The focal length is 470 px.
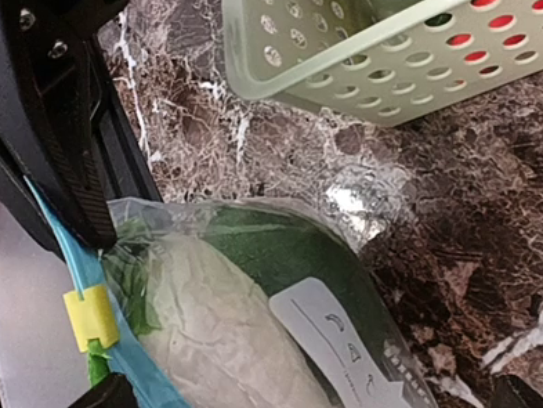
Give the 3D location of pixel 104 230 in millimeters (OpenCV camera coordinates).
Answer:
(-42, 7, 115)

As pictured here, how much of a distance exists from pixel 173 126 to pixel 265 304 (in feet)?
0.77

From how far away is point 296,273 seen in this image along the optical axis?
13.9 centimetres

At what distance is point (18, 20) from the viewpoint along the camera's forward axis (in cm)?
10.1

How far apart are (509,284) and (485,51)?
0.286 ft

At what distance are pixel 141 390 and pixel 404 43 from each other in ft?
0.39

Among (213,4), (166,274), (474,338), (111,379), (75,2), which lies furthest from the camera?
(213,4)

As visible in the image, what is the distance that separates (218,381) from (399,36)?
105 millimetres

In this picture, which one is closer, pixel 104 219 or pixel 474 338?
pixel 104 219

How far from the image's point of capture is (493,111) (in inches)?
6.87

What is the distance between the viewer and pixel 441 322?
0.593ft

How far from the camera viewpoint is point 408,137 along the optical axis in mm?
202

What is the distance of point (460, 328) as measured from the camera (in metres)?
0.17

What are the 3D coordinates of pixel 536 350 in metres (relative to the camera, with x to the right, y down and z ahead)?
(0.097, 0.057, 0.152)

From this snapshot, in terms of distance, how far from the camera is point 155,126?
34.8 centimetres

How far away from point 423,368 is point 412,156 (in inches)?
3.59

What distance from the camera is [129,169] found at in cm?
36.6

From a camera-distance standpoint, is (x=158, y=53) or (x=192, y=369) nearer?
(x=192, y=369)

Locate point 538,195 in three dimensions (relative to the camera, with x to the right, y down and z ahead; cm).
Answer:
(10.0, -0.2, 15.9)

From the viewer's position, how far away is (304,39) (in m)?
0.18

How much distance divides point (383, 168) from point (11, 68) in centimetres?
15.9

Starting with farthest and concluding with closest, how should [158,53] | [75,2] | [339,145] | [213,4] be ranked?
[158,53] > [213,4] > [339,145] > [75,2]

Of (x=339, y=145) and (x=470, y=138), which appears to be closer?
(x=470, y=138)
